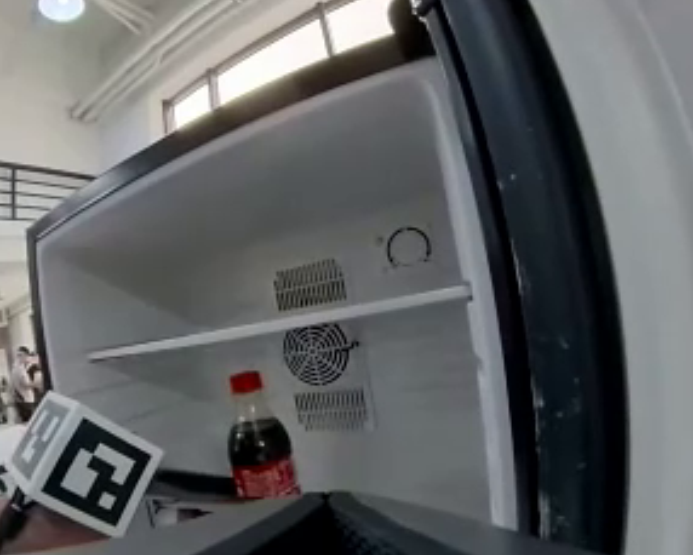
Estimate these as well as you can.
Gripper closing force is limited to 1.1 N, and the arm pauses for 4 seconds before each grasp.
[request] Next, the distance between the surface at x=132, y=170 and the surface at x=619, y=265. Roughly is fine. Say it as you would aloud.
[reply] Twenty-eight centimetres
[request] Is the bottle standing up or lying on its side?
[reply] The bottle is standing upright.
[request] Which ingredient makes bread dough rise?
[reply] Yeast
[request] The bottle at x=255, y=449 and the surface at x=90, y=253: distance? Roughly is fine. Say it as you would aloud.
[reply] Twenty-six centimetres
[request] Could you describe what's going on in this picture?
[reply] The view looks into a mostly empty fridge-like compartment with pale walls, a single shelf and vents at the back. A soft drink stands in the lower part, and a cube with black-and-white square markers sits at the lower left. Behind it is a bright, high-ceilinged room with windows and a railing.
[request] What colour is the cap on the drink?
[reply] The cap is red.
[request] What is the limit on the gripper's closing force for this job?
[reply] The gripper's closing force is limited to 1.1 N.
